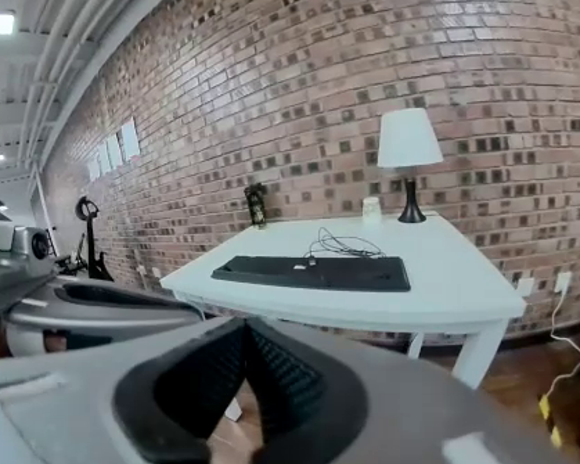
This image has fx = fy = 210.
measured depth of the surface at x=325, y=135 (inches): 32.3
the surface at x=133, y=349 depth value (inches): 2.2
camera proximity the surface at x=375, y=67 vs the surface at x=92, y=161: surface at x=375, y=67
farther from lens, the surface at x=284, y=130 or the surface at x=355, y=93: surface at x=284, y=130
